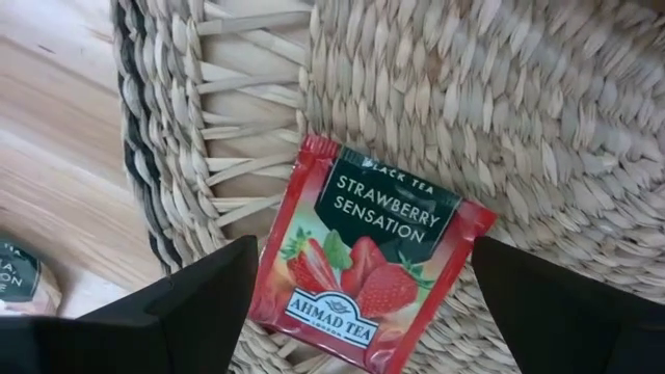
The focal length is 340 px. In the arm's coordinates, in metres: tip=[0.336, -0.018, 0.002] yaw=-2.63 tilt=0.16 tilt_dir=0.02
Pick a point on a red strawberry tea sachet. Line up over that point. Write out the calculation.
Red strawberry tea sachet: at (371, 255)
Where the gripper would land: (366, 246)
Gap right in the picture ≈ 0.002 m
Gap up in the picture ≈ -0.002 m
Picture right, in the arm's axes = (cos(yaw), sin(yaw)) = (cos(-2.63), sin(-2.63)) = (-0.872, -0.490)
Picture up, in the arm's axes = (-sin(yaw), cos(yaw)) = (0.490, -0.872)
Move = gap right × picture right + gap up × picture up = 0.002 × (-0.872, -0.490) + (-0.002) × (0.490, -0.872) = (-0.003, 0.001) m
Goal = tip + move = (0.336, -0.018) + (-0.003, 0.001) = (0.333, -0.017) m
Length of the move = √((-0.003)² + 0.001²) = 0.003 m
Already lined up (within 0.02 m)? 0.003 < 0.02, so yes
